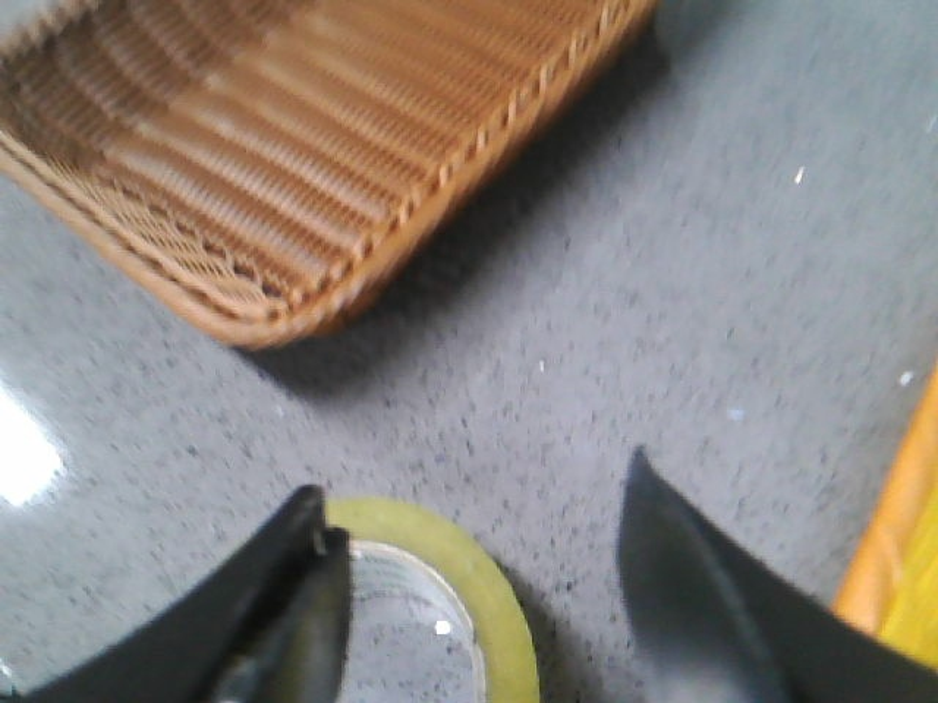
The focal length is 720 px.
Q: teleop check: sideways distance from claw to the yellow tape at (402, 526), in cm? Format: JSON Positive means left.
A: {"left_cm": 2}
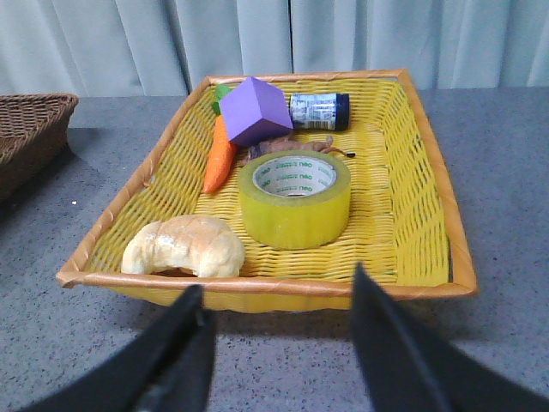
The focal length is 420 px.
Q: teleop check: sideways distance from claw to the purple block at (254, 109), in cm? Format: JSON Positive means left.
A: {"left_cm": 3}
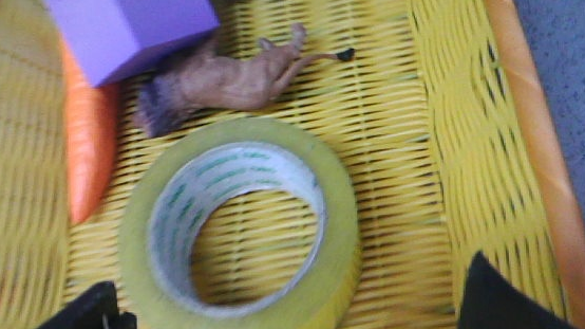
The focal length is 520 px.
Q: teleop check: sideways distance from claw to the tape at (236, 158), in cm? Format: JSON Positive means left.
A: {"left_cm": 3}
